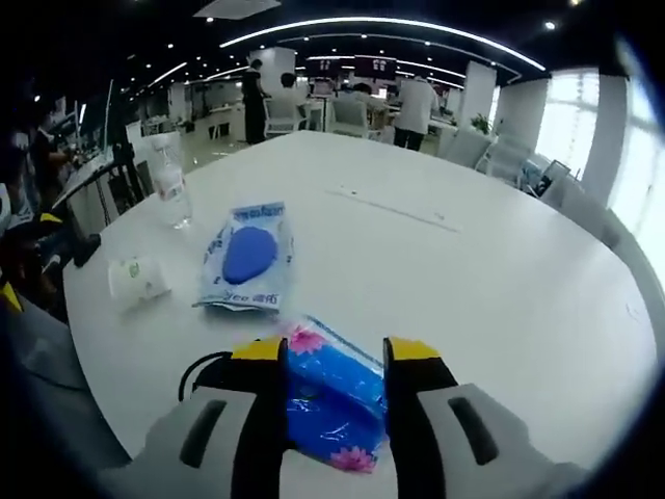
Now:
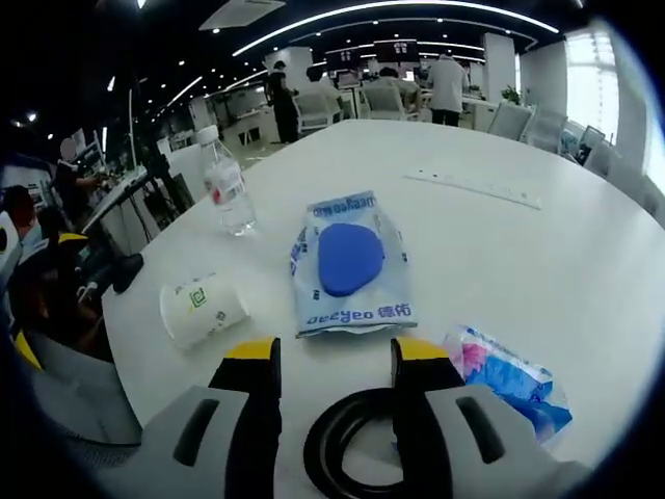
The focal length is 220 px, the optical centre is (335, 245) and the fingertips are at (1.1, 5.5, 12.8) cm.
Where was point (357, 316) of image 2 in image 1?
[236, 298]
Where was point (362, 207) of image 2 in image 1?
[272, 215]
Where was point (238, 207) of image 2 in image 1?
[178, 204]
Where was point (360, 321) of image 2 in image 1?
[236, 302]
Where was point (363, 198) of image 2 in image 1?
[274, 207]
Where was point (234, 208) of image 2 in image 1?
[175, 205]
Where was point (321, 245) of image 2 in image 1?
[231, 243]
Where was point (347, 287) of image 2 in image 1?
[238, 276]
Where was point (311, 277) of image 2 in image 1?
[217, 266]
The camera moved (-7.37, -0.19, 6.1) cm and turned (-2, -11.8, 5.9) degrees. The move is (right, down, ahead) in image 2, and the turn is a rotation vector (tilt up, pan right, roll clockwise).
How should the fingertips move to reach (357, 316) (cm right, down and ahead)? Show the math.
In image 1: (236, 298)
Lens distortion: too large to triangulate
Estimated depth: about 18.1 cm
Right of the camera: about 1.9 cm
Down from the camera: about 6.1 cm
Offset = (right, down, depth) - fingertips = (1.9, 6.1, 18.1) - (1.1, 5.5, 12.8) = (0.8, 0.6, 5.3) cm
Between the fingers? no
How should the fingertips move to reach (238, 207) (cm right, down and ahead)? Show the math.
In image 1: (178, 204)
Lens distortion: too large to triangulate
Estimated depth: about 30.6 cm
Right of the camera: about -14.7 cm
Down from the camera: about -5.7 cm
Offset = (right, down, depth) - fingertips = (-14.7, -5.7, 30.6) - (1.1, 5.5, 12.8) = (-15.8, -11.2, 17.8) cm
Between the fingers? no
